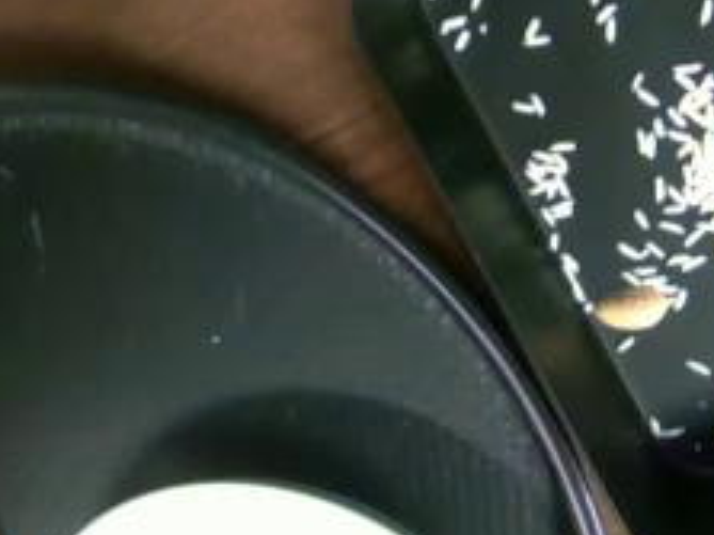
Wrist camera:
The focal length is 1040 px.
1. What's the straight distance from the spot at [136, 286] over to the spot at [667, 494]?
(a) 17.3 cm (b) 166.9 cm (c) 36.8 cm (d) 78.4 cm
(a) 17.3 cm
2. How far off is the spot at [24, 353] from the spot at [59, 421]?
2.6 cm.
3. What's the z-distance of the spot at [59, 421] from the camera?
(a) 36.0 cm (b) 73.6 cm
(a) 36.0 cm
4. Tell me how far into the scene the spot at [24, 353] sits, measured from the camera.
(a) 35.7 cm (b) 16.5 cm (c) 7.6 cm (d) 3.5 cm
(a) 35.7 cm
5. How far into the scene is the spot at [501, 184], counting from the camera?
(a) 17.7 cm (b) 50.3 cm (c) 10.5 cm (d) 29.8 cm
(d) 29.8 cm
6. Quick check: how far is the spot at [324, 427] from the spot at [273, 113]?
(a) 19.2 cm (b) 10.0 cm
(b) 10.0 cm
